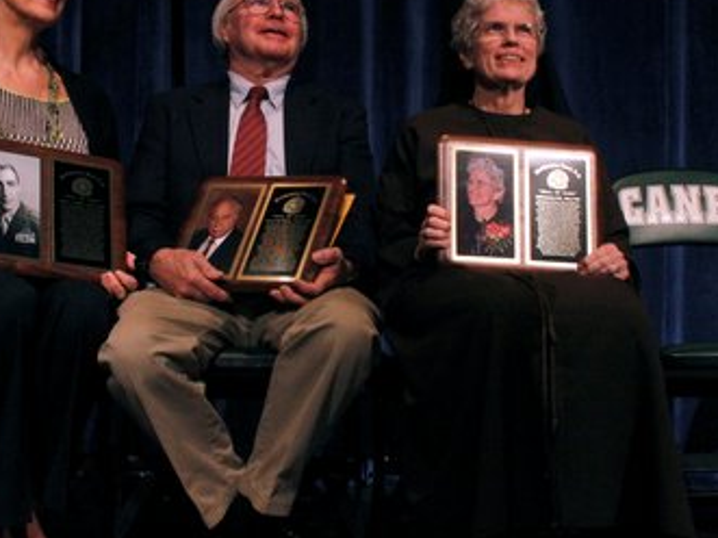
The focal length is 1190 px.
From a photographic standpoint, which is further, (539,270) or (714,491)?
(714,491)

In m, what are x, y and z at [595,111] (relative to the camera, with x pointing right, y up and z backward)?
(0.81, 0.54, -4.11)

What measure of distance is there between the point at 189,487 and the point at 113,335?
1.22ft

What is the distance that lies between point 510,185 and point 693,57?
5.56 feet

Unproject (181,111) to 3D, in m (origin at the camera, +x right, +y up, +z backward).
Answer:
(-0.48, 0.43, -3.20)

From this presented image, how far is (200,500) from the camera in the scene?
2558 millimetres

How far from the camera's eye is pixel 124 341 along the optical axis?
2.59 m

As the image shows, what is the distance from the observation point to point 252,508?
2.52m

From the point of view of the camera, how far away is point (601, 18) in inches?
162

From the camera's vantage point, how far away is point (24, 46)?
3.11 metres

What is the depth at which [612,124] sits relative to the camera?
4116 millimetres

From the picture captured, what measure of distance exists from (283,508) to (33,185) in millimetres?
921

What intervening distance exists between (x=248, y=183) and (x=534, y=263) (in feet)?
2.27

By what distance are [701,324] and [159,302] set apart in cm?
212

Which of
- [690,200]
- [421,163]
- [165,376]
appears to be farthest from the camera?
[690,200]

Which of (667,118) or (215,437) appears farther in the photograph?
(667,118)

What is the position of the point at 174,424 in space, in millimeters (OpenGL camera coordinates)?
(-401, -337, -2587)

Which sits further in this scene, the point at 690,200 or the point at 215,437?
the point at 690,200

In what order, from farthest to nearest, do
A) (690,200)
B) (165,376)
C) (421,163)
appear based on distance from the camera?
(690,200), (421,163), (165,376)

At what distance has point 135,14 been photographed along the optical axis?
4.11m

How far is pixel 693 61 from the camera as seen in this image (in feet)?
13.6

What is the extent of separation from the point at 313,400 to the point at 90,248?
2.16 ft

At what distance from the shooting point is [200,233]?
2844 mm
